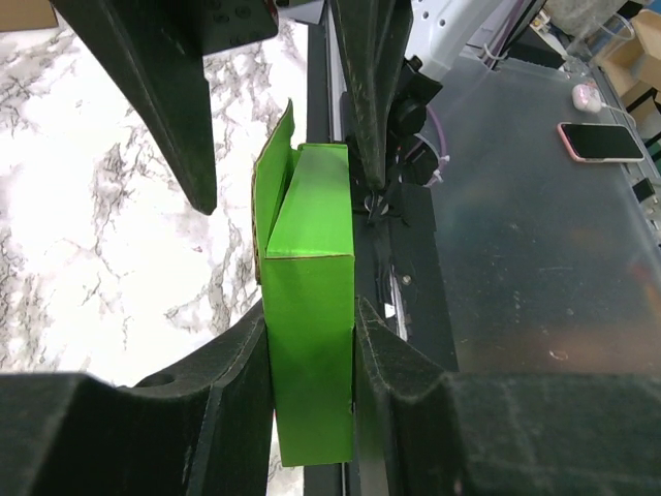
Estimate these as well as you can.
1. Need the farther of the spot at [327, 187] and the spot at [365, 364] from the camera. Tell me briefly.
That's the spot at [327, 187].
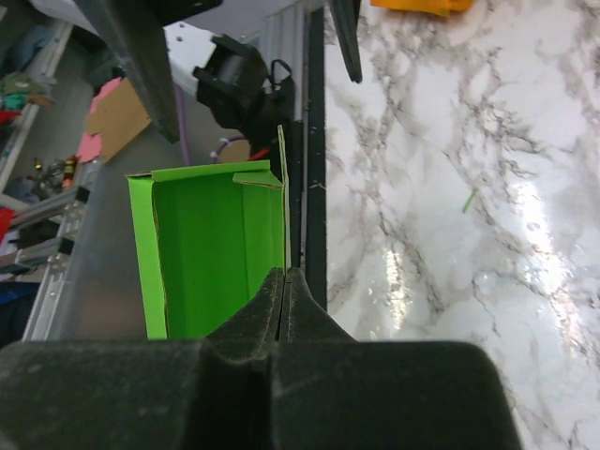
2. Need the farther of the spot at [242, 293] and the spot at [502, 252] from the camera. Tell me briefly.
That's the spot at [502, 252].
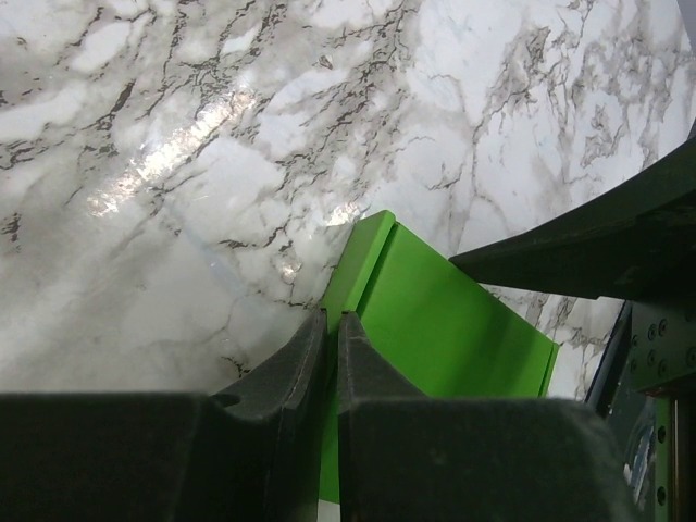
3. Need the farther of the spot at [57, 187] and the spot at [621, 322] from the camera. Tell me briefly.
That's the spot at [621, 322].
